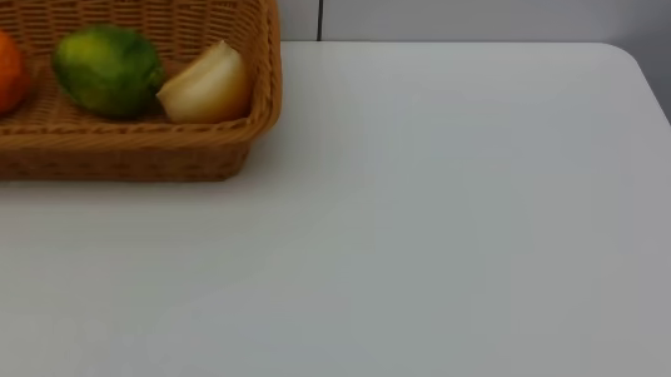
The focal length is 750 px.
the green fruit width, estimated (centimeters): 7.5
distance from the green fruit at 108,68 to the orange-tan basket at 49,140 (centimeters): 8.2
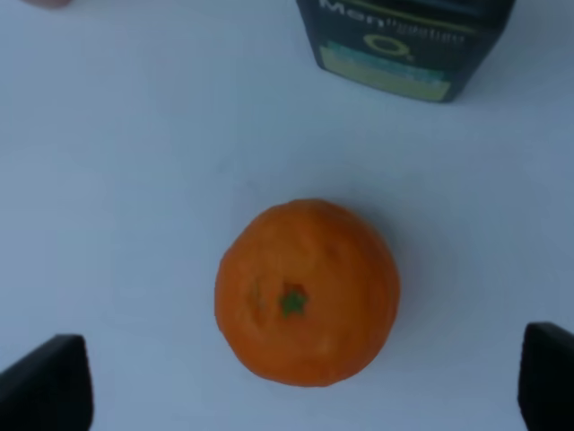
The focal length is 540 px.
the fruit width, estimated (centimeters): 6.6
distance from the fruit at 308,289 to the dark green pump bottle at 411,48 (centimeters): 8.6
